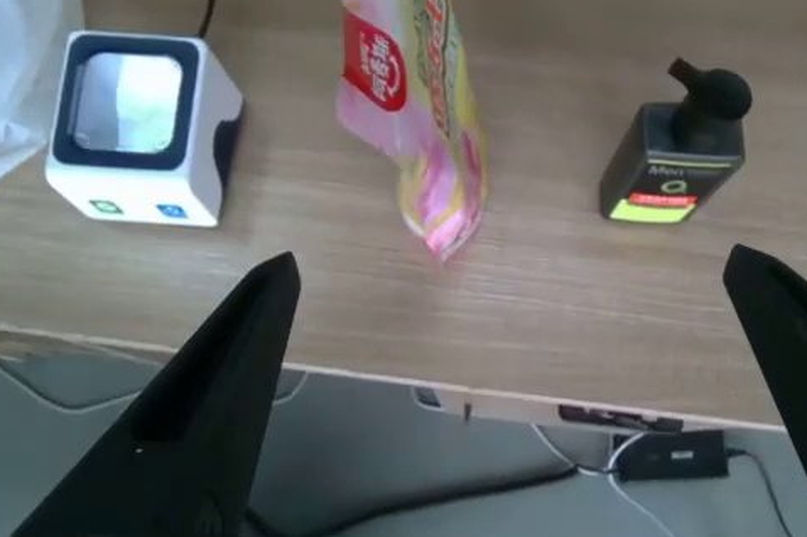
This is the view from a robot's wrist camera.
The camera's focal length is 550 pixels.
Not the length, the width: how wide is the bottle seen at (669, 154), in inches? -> 2.6 inches
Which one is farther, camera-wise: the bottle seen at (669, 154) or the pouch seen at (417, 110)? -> the bottle
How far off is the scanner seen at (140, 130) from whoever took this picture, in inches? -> 13.8 inches
